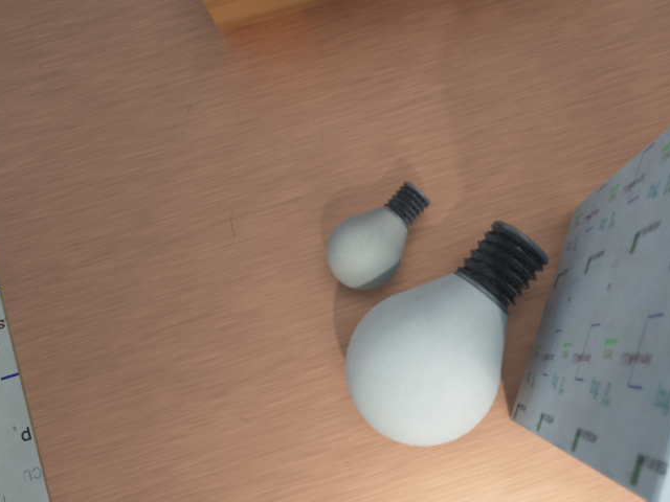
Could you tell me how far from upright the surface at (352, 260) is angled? 64°
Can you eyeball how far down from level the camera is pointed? 81°
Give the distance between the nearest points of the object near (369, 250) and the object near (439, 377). 0.8 cm
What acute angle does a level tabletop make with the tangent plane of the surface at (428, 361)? 4°
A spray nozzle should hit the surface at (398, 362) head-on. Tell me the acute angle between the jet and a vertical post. 19°
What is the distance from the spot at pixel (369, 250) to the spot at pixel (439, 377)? 5.8 cm
